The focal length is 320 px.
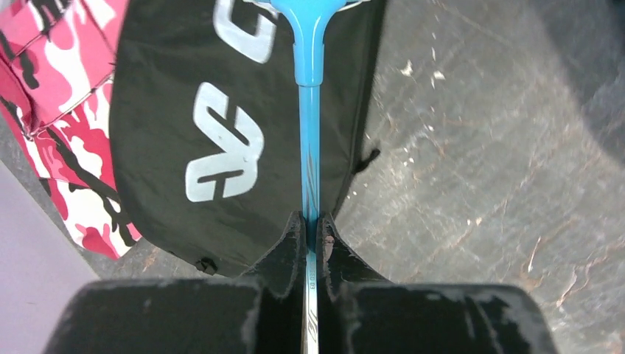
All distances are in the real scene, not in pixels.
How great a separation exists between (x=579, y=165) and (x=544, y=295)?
0.118 meters

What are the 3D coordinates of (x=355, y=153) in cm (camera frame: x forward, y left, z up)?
(27.6, -3.3, 2.2)

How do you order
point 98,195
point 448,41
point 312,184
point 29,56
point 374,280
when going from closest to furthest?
point 374,280, point 312,184, point 448,41, point 29,56, point 98,195

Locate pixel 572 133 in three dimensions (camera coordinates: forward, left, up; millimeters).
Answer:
(237, -191, 33)

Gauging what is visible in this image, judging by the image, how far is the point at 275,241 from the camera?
0.314m

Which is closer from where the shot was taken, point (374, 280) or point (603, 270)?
point (374, 280)

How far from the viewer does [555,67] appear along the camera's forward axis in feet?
0.749

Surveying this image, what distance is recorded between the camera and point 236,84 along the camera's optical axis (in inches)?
10.31

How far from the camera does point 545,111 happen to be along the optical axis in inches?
9.37

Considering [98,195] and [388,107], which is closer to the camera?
[388,107]

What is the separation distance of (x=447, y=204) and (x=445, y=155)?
1.76 inches

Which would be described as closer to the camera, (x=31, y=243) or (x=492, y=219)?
(x=492, y=219)

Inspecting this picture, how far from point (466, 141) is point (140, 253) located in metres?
0.411

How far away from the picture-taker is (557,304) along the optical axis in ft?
0.905

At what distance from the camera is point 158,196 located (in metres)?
0.309

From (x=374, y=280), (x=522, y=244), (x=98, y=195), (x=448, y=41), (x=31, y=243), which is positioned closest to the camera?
(x=374, y=280)

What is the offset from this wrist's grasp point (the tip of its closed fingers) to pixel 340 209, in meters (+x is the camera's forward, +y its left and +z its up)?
(0.150, -0.023, -0.011)

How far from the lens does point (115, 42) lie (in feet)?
0.912

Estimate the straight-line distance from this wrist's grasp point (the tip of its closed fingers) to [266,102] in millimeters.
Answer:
148

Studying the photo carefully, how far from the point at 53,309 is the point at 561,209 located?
63.7 centimetres

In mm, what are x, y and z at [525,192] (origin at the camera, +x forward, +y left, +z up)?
(258, -169, -12)

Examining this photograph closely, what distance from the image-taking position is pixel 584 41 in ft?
0.719

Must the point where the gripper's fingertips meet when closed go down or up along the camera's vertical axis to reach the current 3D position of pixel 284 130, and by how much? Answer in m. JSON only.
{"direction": "up", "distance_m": 0.059}

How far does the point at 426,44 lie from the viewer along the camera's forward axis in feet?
0.817

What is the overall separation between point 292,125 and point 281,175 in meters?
0.048

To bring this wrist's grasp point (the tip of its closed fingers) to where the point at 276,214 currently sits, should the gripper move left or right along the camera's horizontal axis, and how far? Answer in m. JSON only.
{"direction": "left", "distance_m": 0.037}

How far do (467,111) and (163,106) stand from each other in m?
0.257
